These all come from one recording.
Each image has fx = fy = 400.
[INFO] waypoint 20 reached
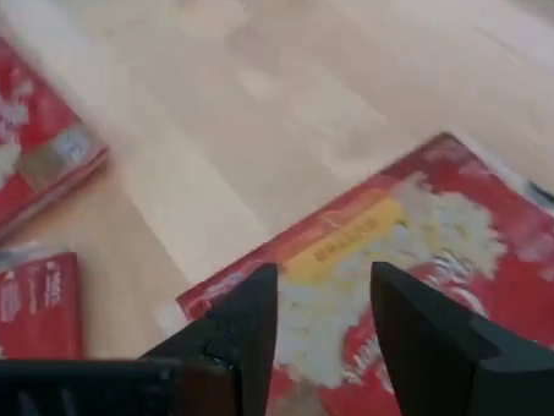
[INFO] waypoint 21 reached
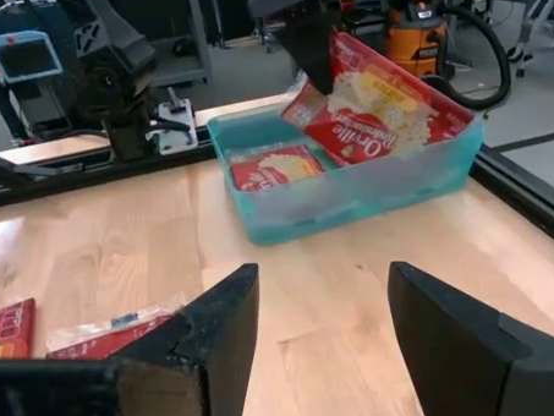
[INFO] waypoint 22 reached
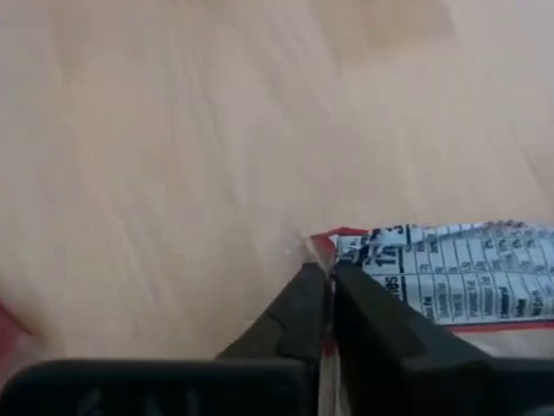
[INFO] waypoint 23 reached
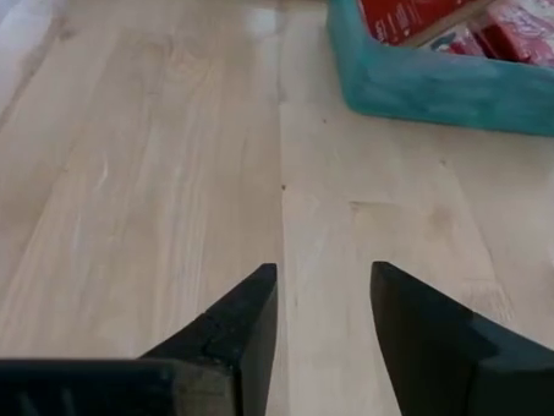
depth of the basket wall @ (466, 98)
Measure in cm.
It's roughly 31.9 cm from the lens.
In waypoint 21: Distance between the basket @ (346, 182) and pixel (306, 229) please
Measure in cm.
About 5.8 cm apart.
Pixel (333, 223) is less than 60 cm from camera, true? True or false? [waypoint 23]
True
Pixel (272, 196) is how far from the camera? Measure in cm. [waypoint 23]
Somewhere near 26.1 cm.
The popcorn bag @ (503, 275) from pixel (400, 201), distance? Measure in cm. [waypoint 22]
~3.5 cm
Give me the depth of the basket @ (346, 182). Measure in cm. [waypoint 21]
Roughly 35.6 cm.
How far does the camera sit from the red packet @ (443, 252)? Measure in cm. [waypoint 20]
17.0 cm, roughly.
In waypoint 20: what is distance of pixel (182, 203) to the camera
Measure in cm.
About 20.9 cm.
